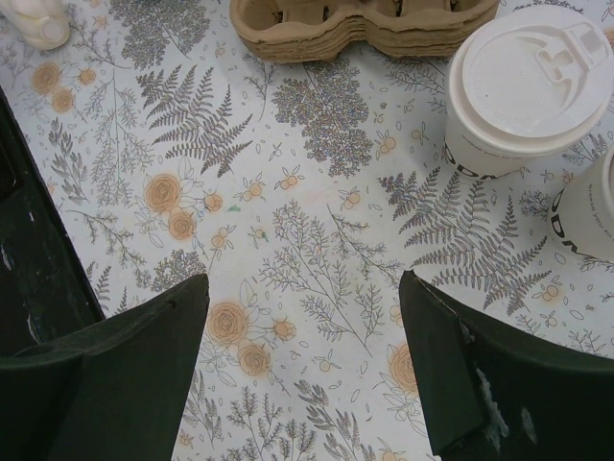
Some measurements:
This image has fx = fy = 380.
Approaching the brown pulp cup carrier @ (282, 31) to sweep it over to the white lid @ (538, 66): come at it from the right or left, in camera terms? left
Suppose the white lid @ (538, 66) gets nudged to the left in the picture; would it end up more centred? yes
